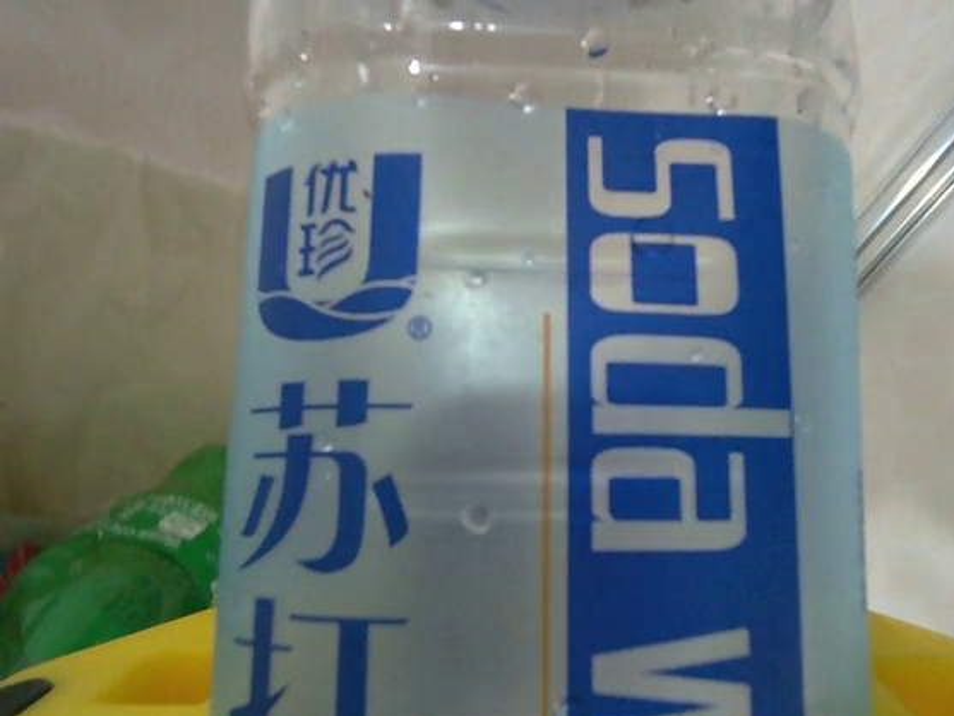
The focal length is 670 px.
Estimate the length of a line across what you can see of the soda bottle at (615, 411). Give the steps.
Real size ≈ 5.7 cm
Opposite edges: (235, 411), (857, 411)
Size in pixels = 857 - 235 = 622 px
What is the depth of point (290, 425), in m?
0.057
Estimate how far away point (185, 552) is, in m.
0.195
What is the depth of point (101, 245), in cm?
22.0
